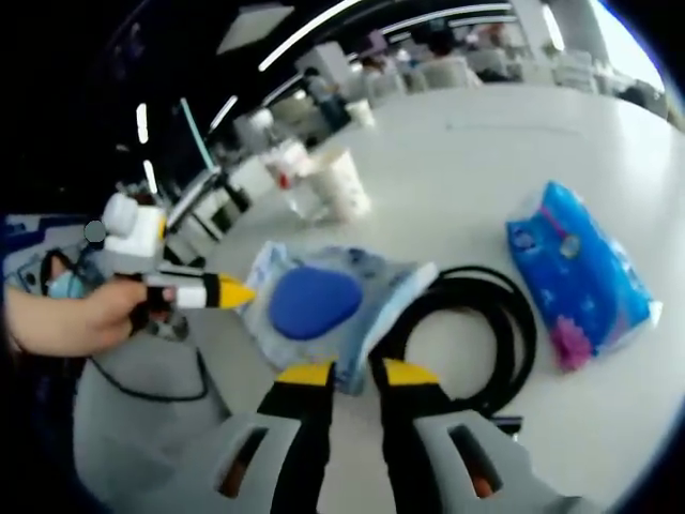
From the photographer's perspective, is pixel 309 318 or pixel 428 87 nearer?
pixel 309 318

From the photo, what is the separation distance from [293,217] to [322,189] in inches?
5.60

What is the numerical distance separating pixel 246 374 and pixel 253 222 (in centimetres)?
36.8

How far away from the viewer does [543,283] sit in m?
0.117

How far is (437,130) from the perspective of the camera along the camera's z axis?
0.392m

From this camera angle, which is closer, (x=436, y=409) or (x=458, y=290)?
(x=436, y=409)

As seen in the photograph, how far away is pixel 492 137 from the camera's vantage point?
0.939 feet

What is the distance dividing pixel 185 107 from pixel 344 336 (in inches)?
26.02

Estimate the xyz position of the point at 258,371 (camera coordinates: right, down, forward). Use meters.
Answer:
(-0.091, 0.105, 0.188)

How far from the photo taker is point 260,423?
53 millimetres

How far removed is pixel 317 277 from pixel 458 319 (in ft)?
0.430

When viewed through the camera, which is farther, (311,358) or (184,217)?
(184,217)

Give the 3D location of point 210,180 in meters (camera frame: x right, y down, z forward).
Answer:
(-0.369, -0.211, 0.478)

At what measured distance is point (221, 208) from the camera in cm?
158.3

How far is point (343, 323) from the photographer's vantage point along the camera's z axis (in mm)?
167

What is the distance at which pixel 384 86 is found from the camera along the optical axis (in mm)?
2071

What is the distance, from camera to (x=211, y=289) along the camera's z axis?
8.11 inches

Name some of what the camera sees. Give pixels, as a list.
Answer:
- bag (369, 316)
- blue tissue pack (578, 278)
- coiled black cable (471, 332)
